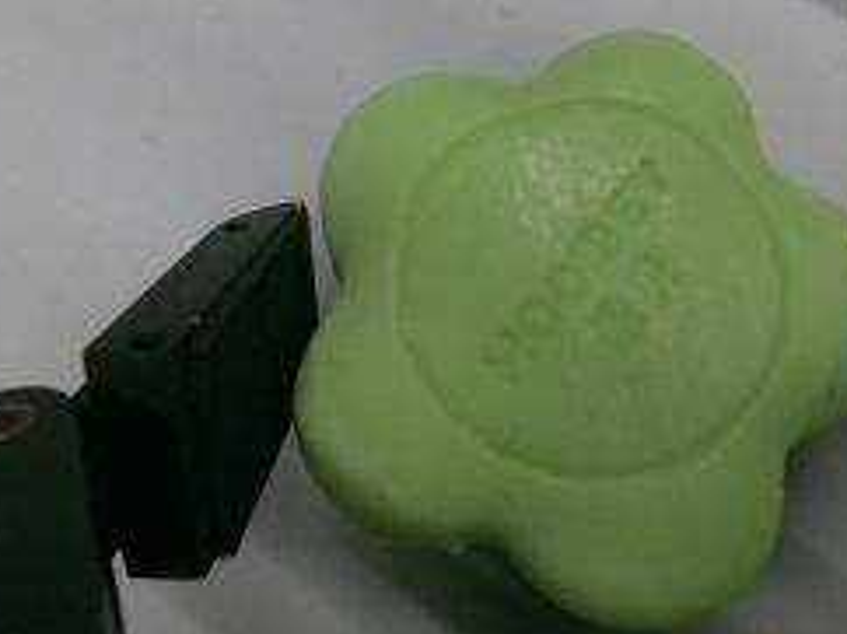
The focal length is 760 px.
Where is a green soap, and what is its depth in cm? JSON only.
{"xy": [607, 324], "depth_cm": 6.7}
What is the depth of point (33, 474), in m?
0.06
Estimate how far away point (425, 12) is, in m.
0.12
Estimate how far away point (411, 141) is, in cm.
7.4
